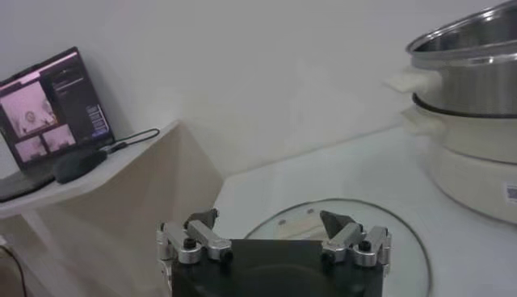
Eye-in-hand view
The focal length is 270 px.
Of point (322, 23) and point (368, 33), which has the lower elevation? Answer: Point (368, 33)
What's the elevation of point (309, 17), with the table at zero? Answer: Approx. 31.3 centimetres
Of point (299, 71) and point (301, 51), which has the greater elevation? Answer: Point (301, 51)
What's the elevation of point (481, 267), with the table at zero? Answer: Approx. 0.0 centimetres
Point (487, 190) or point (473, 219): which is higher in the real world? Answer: Point (487, 190)
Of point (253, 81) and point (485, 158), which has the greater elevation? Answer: Point (253, 81)
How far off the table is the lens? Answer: Approx. 29.8 centimetres
